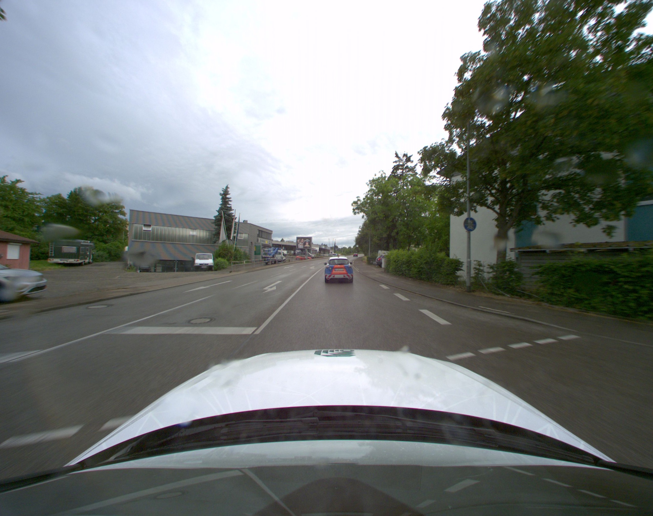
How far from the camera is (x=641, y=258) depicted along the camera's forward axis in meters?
6.22

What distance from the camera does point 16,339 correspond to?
4.64m

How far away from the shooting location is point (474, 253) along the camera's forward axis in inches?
629

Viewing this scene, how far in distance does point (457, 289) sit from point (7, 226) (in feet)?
157

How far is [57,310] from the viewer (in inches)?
289

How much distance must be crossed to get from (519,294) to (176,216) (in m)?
43.2

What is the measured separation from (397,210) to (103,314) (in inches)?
1380

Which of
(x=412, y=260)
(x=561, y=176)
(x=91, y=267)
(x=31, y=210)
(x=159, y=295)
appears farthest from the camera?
(x=31, y=210)

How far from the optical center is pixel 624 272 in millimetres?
6227

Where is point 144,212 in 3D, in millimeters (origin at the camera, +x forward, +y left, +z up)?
(35841, 27294, 6461)

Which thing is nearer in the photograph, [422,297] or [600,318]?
[600,318]

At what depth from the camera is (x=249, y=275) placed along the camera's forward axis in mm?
19700

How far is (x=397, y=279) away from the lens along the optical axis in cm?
1532

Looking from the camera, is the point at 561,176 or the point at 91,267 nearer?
the point at 561,176

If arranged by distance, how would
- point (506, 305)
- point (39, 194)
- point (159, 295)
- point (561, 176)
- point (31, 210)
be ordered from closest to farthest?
point (506, 305)
point (561, 176)
point (159, 295)
point (31, 210)
point (39, 194)

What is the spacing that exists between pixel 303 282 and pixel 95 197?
56967mm

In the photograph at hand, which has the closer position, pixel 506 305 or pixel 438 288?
pixel 506 305

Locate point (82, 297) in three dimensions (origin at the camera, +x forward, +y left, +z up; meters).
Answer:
(8.80, 8.96, -1.46)

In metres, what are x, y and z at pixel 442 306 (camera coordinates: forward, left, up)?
(7.41, -3.38, -1.50)

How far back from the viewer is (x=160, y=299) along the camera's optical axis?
29.8 feet

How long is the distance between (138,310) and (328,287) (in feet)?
24.0

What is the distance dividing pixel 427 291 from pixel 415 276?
5.55 metres

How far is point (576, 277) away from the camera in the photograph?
712cm
